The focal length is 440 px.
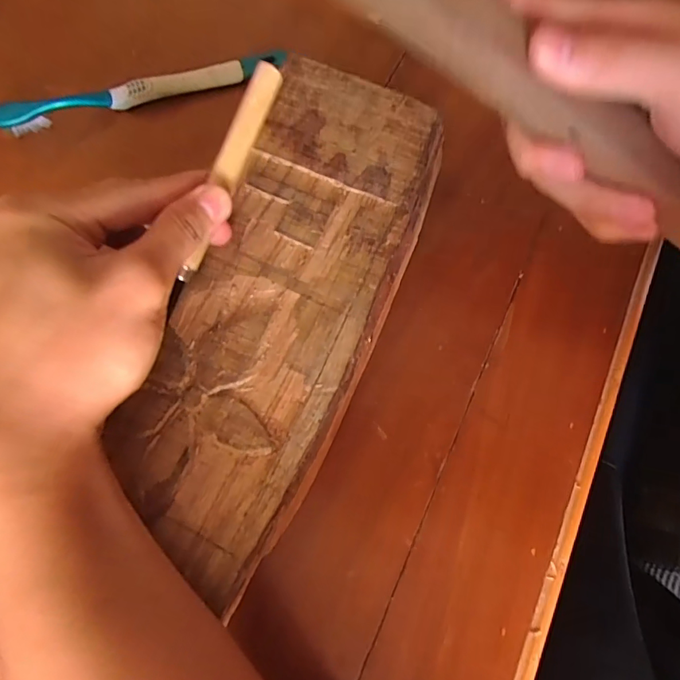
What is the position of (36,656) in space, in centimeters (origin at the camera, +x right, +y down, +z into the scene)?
(-8.2, 8.6, 12.0)

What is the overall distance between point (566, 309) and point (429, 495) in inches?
5.43

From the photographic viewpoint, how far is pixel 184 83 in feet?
0.962

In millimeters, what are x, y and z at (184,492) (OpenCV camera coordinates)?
(-67, 65, 190)

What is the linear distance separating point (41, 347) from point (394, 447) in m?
0.166

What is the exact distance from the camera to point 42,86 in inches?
11.85

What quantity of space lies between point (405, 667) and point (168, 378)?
0.173 metres

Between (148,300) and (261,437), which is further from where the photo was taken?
(261,437)

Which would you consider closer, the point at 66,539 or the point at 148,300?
the point at 66,539

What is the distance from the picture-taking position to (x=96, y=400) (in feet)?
0.493

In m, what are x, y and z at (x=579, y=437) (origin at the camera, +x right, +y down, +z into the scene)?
(0.131, 0.053, 0.242)

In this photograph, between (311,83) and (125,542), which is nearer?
(125,542)

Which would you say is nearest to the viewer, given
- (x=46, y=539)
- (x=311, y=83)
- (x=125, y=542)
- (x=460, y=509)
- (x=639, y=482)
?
(x=46, y=539)

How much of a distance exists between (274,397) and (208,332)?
4.5cm

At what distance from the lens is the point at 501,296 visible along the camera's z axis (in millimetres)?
265

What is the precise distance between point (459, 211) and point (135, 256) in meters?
0.198

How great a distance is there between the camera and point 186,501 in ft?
0.618

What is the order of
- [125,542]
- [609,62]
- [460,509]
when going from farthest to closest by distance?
[460,509] > [609,62] > [125,542]

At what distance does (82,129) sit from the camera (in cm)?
28.9

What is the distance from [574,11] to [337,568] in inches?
10.45

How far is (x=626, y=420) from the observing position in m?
0.347

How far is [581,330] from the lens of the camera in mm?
261

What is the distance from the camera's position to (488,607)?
0.704 ft
